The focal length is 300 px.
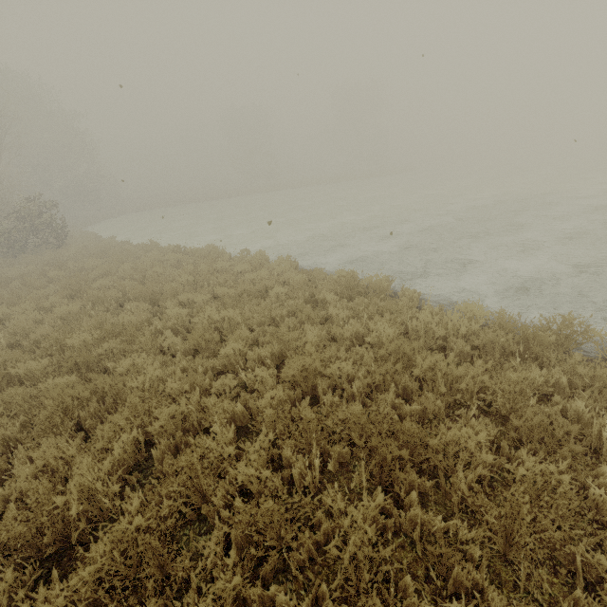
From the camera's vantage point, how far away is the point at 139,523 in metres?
2.70

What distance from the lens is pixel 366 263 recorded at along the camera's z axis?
10.6 m

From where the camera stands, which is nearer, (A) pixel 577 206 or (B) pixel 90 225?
(A) pixel 577 206

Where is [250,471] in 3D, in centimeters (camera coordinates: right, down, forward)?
(-55, 176, 316)

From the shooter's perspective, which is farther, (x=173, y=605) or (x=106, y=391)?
(x=106, y=391)

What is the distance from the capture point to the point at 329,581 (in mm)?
2619

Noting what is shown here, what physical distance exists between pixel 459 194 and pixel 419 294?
1964 centimetres

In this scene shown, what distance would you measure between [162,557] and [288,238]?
1465 centimetres

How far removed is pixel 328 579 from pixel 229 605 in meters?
0.84

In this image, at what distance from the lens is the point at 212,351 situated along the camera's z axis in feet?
19.4

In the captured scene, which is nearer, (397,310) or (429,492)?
(429,492)

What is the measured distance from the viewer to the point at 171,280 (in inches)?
411

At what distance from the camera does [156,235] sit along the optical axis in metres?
24.4

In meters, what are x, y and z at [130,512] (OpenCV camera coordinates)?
(-1.85, 2.24, 3.25)

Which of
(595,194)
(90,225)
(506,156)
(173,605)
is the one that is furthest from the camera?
(506,156)

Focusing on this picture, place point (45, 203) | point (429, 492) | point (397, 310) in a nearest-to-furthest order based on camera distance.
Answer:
point (429, 492) → point (397, 310) → point (45, 203)

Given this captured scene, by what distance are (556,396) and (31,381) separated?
8302mm

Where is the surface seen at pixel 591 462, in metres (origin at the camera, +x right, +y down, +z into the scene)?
(2.85, 1.58, 3.01)

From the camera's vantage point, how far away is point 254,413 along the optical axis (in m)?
4.25
